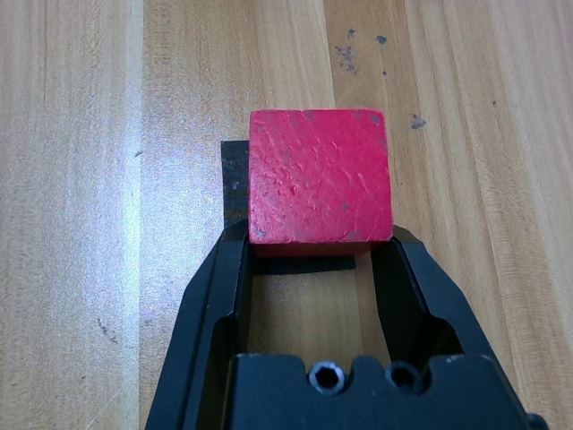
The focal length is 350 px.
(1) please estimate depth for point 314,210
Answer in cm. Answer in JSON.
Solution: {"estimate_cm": 9.7}
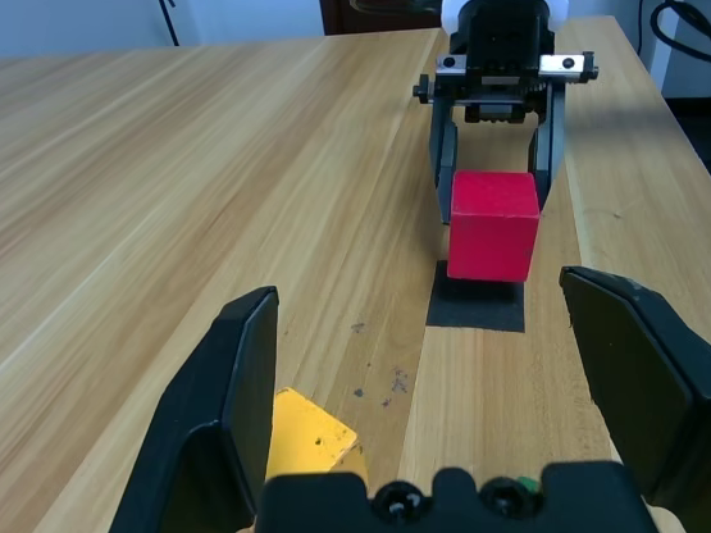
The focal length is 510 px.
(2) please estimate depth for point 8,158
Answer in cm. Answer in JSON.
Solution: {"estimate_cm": 51.9}
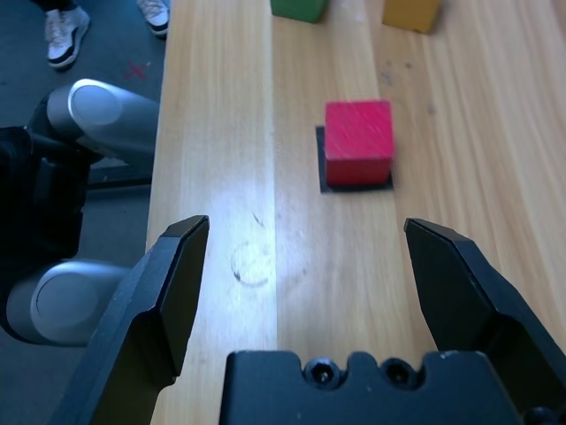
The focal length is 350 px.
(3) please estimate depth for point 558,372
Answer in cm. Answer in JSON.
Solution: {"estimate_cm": 6.4}
